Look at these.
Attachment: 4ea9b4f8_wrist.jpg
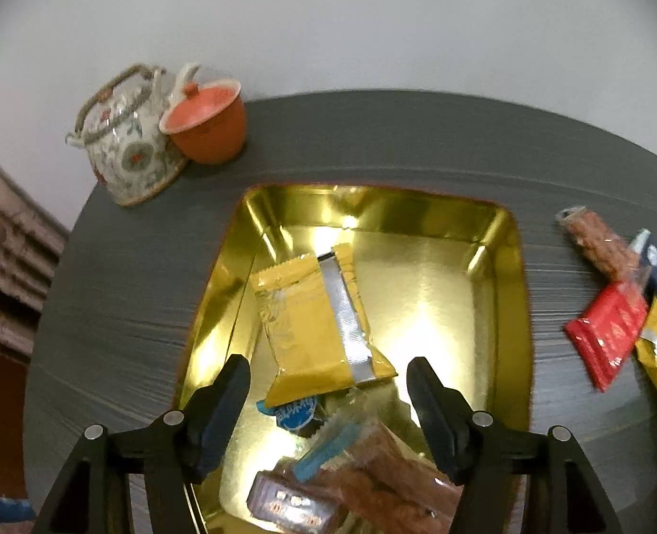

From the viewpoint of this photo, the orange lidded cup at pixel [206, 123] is 216 millimetres away.
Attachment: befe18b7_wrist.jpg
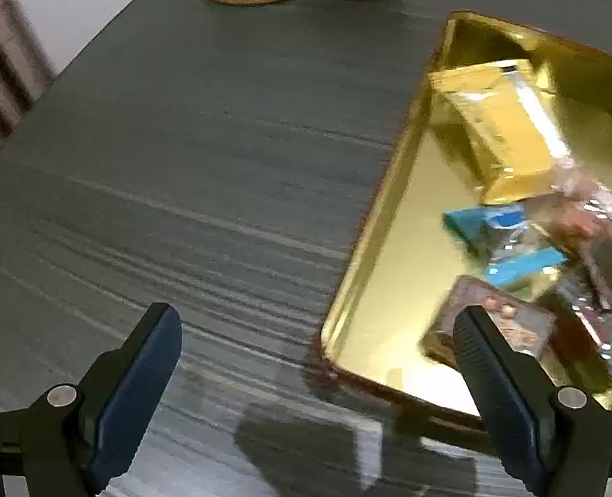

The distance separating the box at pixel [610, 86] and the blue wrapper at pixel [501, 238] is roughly 155 millimetres.
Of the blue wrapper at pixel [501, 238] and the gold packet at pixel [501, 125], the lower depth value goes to the blue wrapper.
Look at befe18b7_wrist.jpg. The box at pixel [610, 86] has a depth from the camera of 216 millimetres.
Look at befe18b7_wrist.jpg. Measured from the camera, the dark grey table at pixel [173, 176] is 241 millimetres away.
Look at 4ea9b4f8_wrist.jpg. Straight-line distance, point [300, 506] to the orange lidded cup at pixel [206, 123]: 282 millimetres.
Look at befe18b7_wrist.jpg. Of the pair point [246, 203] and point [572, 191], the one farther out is point [246, 203].
